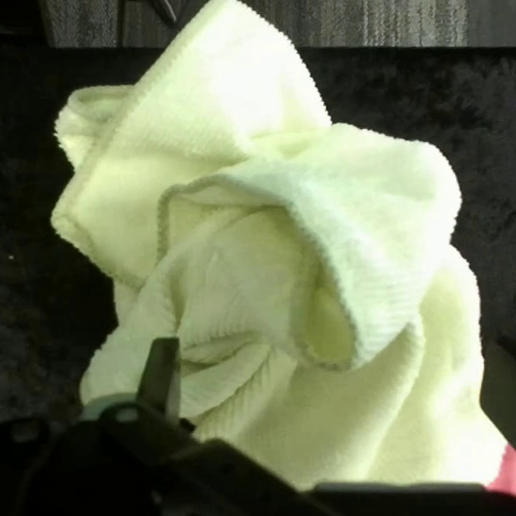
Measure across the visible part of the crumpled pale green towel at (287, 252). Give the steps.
Physical size: about 12.1 cm
Endpoints: (112, 281), (455, 225)
Size in the image = sqrt((455 - 112)^2 + (281 - 225)^2) = 348 px
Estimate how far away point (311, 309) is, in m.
0.162
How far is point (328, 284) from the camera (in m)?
0.158
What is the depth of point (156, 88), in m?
0.199
